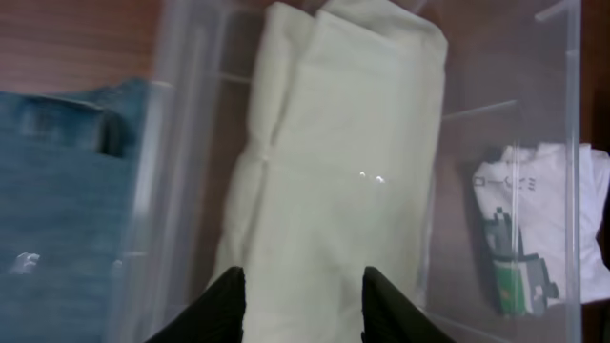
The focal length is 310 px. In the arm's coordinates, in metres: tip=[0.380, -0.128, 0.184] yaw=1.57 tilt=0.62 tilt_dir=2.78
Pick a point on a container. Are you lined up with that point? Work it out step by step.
Container: at (513, 62)
Where the gripper would land if lowered vertically: (258, 240)
Offset right in the image ≈ 0.285 m
Offset up in the image ≈ 0.191 m
Image right, in the arm's axes = (cos(yaw), sin(yaw)) = (cos(1.57), sin(1.57)) = (0.001, 1.000)
Image up, in the arm's axes = (-sin(yaw), cos(yaw)) = (-1.000, 0.001)
Move = offset right × image right + offset up × image up = 0.285 × (0.001, 1.000) + 0.191 × (-1.000, 0.001) = (-0.191, 0.285) m
Goal = tip + move = (0.380, -0.128) + (-0.191, 0.285) = (0.189, 0.157) m
Length of the move = √((-0.191)² + 0.285²) = 0.343 m
Lined up (within 0.02 m)? 0.343 ≥ 0.02, so no
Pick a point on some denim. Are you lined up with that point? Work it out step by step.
Denim: at (67, 184)
Where the gripper would land if lowered vertically: (258, 240)
Offset right in the image ≈ -0.149 m
Offset up in the image ≈ 0.040 m
Image right, in the arm's axes = (cos(yaw), sin(yaw)) = (cos(1.57), sin(1.57)) = (0.001, 1.000)
Image up, in the arm's axes = (-sin(yaw), cos(yaw)) = (-1.000, 0.001)
Move = offset right × image right + offset up × image up = -0.149 × (0.001, 1.000) + 0.040 × (-1.000, 0.001) = (-0.040, -0.149) m
Goal = tip + move = (0.380, -0.128) + (-0.040, -0.149) = (0.340, -0.277) m
Length of the move = √((-0.040)² + (-0.149)²) = 0.154 m
Lined up (within 0.02 m)? 0.154 ≥ 0.02, so no
